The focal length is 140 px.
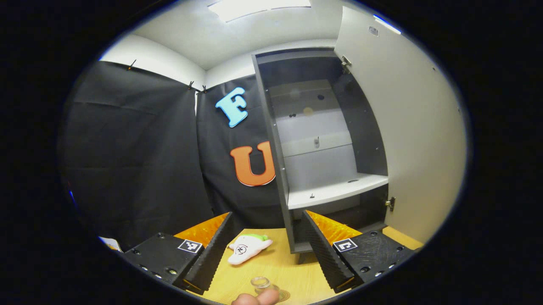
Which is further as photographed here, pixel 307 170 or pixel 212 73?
pixel 212 73

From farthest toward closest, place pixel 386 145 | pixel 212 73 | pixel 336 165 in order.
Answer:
1. pixel 212 73
2. pixel 336 165
3. pixel 386 145

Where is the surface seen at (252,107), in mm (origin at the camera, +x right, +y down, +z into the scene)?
(-124, -362, 869)

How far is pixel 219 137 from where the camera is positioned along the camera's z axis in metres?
0.873

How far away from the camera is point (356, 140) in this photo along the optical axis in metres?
0.504

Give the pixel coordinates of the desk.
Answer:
(289, 267)

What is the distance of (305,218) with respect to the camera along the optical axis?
0.129 metres

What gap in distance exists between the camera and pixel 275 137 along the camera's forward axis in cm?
38.4

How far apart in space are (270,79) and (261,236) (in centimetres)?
79.7

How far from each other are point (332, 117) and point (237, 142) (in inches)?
23.02

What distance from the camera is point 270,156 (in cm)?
77.9

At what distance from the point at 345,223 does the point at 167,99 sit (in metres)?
1.243

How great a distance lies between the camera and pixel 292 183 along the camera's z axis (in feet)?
1.903

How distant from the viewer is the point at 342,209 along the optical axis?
0.530 m

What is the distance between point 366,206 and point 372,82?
555mm

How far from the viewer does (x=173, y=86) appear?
2.220 feet

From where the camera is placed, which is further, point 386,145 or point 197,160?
point 197,160

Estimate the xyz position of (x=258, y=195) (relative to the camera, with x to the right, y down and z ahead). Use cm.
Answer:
(-6.9, 27.7, 76.3)
